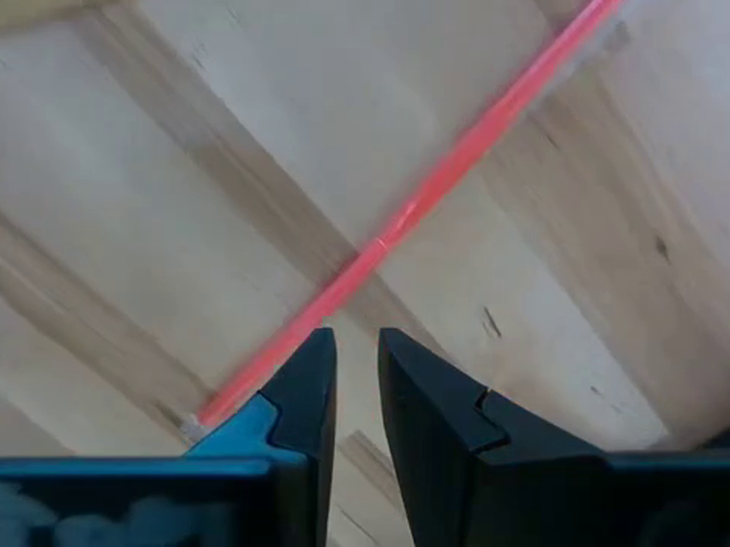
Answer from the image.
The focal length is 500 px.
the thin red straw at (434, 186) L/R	Right.
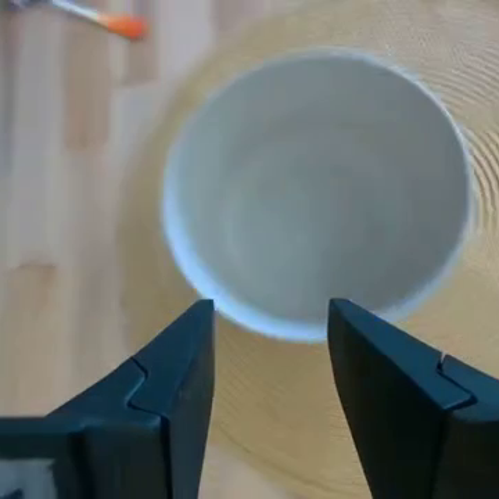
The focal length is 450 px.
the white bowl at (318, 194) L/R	Right.
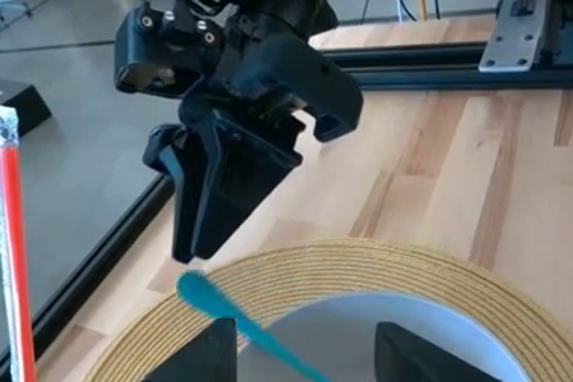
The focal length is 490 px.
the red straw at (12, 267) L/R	Left.
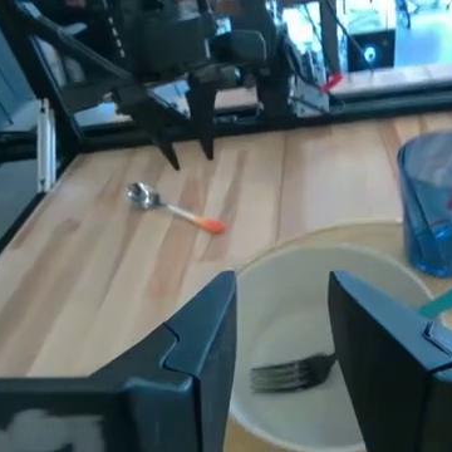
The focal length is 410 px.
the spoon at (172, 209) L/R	Left.
